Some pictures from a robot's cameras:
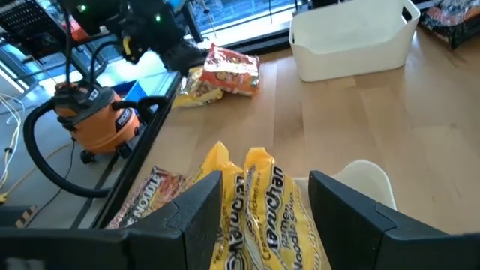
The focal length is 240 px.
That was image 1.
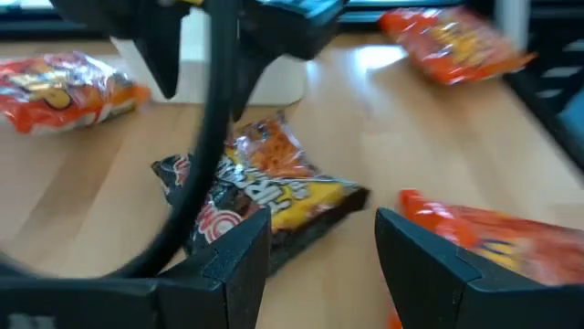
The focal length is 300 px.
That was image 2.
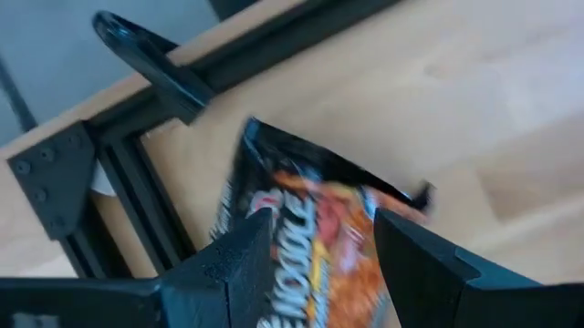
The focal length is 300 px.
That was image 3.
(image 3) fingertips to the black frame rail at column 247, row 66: left by 4 cm, up by 5 cm, forward by 8 cm
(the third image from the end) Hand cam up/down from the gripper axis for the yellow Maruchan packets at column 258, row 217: down
